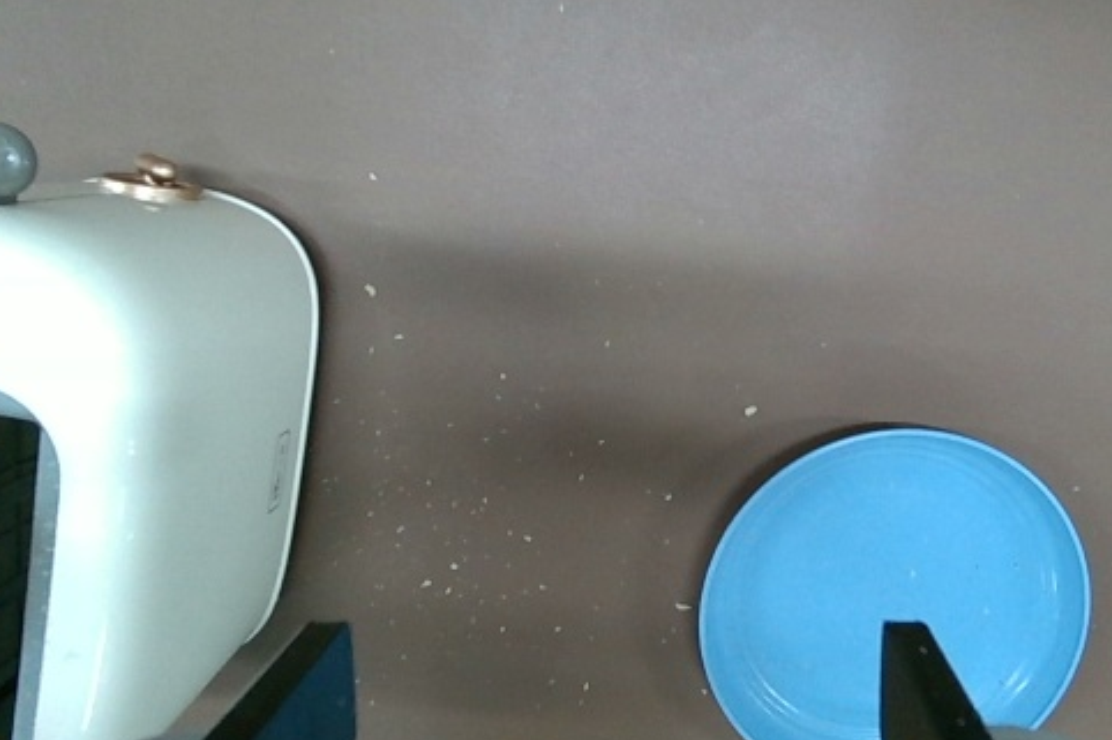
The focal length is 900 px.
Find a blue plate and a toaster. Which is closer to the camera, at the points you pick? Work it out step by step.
Blue plate: at (887, 524), depth ~ 45.7 cm
Toaster: at (128, 316), depth ~ 28.2 cm
Compare the depths: 28.2 < 45.7
Closer to the camera: toaster
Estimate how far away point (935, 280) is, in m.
0.445
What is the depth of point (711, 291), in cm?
44.2
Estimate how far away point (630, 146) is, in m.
0.429
